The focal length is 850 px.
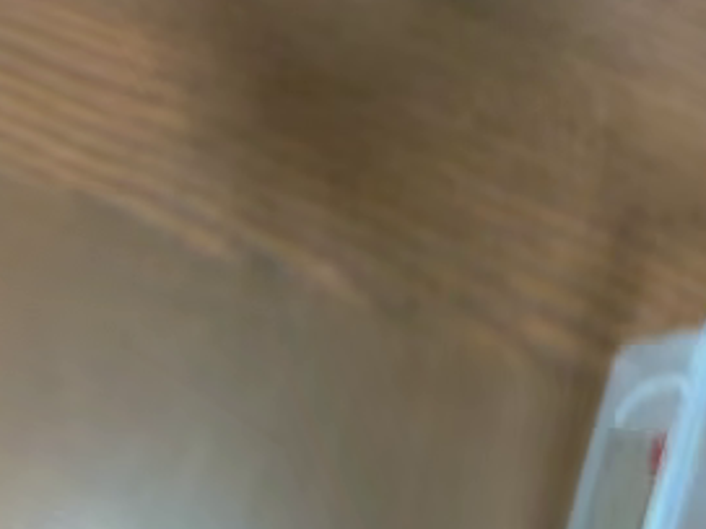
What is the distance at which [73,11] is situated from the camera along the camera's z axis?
367mm

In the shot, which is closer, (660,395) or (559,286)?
(660,395)

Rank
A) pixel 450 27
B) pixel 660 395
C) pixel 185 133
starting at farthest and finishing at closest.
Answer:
pixel 450 27
pixel 185 133
pixel 660 395

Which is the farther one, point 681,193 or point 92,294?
point 681,193

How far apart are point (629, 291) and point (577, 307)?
25 mm

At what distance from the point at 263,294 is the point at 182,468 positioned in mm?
82

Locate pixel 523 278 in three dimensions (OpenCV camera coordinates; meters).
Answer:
(0.074, 0.007, 0.380)

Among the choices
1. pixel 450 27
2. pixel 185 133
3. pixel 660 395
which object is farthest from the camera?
pixel 450 27

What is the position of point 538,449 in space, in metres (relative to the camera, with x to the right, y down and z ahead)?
(0.080, 0.082, 0.371)

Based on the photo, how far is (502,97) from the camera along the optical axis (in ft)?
1.279

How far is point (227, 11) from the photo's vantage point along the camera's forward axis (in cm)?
37.7

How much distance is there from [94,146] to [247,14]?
90 mm

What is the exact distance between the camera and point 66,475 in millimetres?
341

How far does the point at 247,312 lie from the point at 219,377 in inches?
1.20

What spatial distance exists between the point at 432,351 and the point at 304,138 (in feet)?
0.356

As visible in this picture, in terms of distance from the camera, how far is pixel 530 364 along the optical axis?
1.233ft

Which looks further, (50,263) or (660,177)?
(660,177)

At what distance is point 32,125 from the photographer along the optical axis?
35.8cm

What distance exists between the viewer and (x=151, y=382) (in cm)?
35.1

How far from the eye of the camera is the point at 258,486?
35.2 centimetres

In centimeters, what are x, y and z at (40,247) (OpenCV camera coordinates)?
(-13.4, -0.7, 35.1)

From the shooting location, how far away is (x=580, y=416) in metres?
0.376
